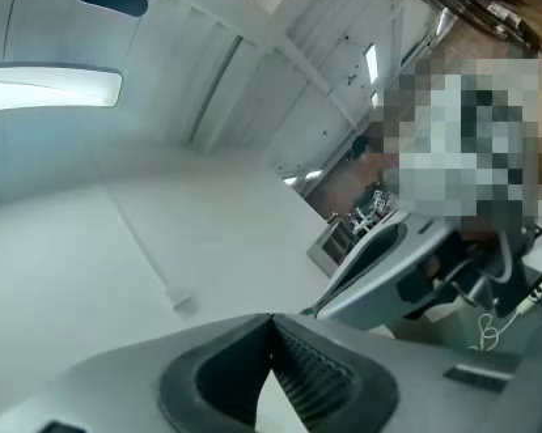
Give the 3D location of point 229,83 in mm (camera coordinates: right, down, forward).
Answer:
(-377, -1237, 1593)

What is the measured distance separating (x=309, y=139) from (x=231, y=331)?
436.6 cm

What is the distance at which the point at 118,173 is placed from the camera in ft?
3.751

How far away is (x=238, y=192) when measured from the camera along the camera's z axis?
72.82 inches

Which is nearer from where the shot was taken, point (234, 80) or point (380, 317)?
point (380, 317)

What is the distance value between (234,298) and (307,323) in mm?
1071

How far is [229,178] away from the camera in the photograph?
6.371 feet

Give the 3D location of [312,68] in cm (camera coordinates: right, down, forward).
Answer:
(50.9, -179.8, 203.8)

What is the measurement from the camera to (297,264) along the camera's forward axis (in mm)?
1594

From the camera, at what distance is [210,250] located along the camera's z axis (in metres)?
1.191

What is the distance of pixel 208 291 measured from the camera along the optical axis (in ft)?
3.280

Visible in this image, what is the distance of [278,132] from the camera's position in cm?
308.0

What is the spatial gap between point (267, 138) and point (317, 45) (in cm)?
151.9

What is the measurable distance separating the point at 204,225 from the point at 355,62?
3.679m

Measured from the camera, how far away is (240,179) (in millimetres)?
2034

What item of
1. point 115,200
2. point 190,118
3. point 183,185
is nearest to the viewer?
point 115,200

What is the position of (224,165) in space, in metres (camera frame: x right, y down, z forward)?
(-0.502, -0.554, 2.063)

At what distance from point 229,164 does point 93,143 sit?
4.418 ft

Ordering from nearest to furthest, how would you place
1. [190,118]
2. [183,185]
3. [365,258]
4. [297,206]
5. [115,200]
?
[365,258] → [115,200] → [183,185] → [190,118] → [297,206]

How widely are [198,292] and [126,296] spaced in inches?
13.91

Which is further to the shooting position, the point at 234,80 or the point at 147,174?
the point at 234,80

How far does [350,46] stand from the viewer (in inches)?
93.13

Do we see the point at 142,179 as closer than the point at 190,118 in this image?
Yes
